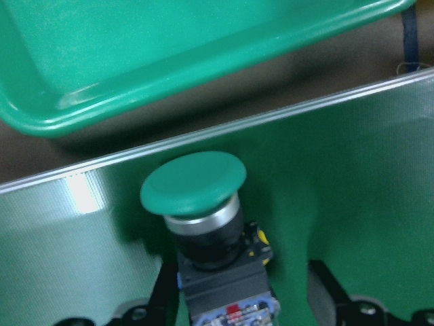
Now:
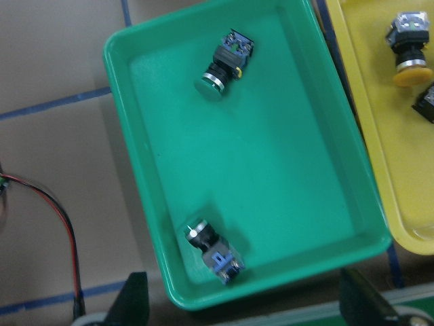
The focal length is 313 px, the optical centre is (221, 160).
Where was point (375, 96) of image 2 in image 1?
out of view
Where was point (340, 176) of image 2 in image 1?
out of view
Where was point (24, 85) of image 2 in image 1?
out of view
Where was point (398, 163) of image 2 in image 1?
out of view
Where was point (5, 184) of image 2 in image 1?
out of view
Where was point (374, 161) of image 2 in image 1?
out of view
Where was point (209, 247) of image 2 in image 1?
out of view
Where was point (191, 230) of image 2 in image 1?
out of view
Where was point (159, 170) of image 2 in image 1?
out of view
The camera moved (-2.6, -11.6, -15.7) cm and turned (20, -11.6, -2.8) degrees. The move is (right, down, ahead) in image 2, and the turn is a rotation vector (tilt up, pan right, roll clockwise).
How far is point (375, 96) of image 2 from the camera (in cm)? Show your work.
In image 1: out of view, so can't triangulate
Depth by eye ≈ 36.6 cm
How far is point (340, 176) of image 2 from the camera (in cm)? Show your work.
In image 1: out of view, so can't triangulate
Depth by eye ≈ 35.9 cm
